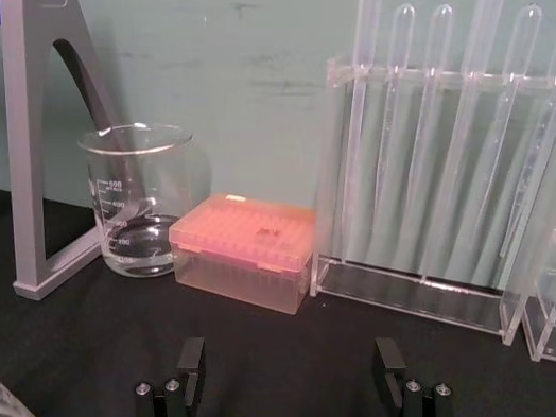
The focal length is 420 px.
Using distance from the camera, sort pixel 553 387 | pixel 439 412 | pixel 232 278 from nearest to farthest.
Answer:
pixel 439 412 → pixel 553 387 → pixel 232 278

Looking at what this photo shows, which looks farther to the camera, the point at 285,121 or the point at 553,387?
the point at 285,121

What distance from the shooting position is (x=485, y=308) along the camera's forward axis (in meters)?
0.340

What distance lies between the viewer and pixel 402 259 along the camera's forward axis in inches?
15.16

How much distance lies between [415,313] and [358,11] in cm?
23.7

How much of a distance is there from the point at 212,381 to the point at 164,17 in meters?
0.306

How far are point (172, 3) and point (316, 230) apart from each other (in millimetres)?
233

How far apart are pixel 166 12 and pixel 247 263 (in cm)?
23.3

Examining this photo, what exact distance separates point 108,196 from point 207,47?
156 millimetres

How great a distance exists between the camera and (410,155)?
1.136ft

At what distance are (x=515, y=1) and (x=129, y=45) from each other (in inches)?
12.53

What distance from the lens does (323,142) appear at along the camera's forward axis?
0.362 meters

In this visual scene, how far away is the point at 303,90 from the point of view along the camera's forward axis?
0.356 m

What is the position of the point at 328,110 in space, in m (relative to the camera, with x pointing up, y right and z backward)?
(0.080, 0.041, -0.345)

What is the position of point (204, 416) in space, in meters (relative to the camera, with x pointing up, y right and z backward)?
(-0.124, -0.044, -0.244)

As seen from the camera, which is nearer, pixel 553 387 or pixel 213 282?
pixel 553 387

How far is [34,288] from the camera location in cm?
33.2

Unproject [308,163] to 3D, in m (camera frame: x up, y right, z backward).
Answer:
(0.040, 0.027, -0.381)

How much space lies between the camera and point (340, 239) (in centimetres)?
39.6

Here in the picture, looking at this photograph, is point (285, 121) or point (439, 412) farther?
point (285, 121)

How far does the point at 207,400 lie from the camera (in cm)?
25.4

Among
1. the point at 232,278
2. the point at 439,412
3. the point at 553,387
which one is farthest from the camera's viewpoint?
the point at 232,278

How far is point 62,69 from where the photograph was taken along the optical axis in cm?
42.7
